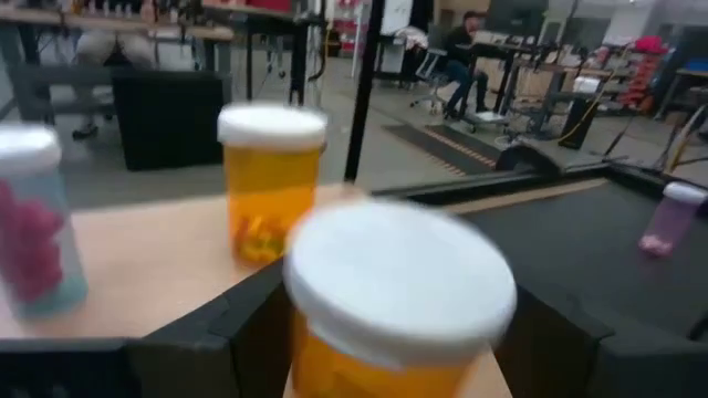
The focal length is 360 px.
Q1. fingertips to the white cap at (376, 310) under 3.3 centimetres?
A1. No.

